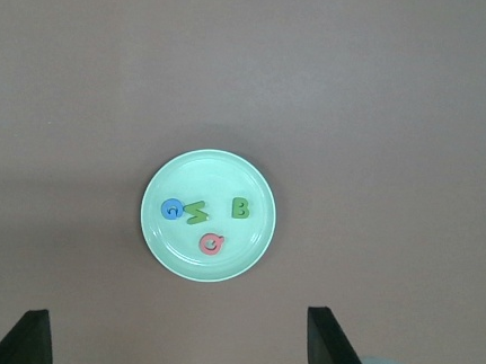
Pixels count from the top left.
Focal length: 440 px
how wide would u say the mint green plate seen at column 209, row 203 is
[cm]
About 19.8 centimetres, judging by the image.
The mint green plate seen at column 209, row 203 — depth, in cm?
About 66.2 centimetres from the camera.
